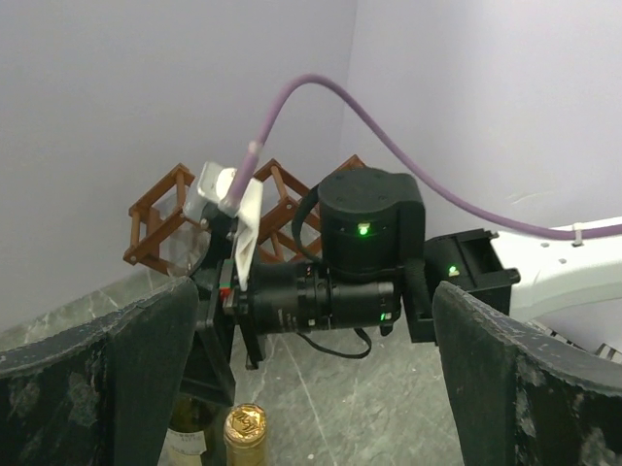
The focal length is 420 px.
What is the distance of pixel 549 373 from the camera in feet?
0.222

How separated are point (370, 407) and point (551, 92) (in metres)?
0.580

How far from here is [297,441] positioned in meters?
0.585

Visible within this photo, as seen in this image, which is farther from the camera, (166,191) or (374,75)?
(374,75)

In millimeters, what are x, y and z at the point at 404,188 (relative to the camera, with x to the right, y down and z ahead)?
(62, -29, 273)

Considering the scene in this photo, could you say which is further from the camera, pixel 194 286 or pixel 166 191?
pixel 166 191

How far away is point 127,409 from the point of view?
0.322 ft

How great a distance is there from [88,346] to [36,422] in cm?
1.8

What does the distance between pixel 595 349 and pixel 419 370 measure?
0.371 m

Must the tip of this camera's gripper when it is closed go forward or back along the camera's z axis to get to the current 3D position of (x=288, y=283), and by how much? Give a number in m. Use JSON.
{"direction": "forward", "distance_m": 0.155}

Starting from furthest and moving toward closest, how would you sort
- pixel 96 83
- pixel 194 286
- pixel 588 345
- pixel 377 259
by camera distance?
pixel 588 345, pixel 96 83, pixel 377 259, pixel 194 286

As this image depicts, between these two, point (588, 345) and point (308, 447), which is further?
point (588, 345)

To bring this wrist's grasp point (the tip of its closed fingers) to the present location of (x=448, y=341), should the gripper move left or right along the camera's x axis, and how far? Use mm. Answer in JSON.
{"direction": "right", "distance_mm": 40}

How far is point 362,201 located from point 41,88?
533 mm

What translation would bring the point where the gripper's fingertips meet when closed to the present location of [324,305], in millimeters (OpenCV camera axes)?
(8, 34, 153)

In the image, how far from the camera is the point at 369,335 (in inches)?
29.15

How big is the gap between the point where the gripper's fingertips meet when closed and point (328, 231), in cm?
13.1

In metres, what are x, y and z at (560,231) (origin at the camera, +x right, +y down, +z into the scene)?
(0.190, -0.001, 0.308)

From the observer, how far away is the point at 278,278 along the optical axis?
0.308 metres

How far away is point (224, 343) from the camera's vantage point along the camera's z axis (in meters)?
0.285

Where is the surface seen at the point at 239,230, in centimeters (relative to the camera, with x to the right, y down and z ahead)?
(-4.7, -0.2, 28.1)

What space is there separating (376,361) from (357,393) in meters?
0.071

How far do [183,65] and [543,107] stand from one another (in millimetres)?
600

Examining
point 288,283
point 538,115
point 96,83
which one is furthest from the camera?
point 538,115

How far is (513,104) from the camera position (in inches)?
28.07

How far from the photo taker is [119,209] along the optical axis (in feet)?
2.432

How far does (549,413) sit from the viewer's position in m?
0.067
